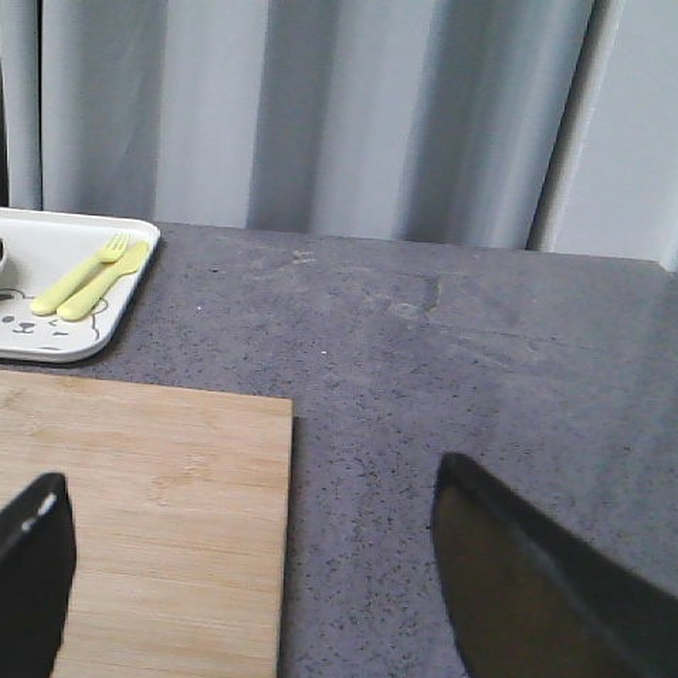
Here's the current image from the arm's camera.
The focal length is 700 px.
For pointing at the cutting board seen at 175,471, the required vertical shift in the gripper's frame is down.
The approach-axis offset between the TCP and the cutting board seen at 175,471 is 23.3 cm.
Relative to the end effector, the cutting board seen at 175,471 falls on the left.
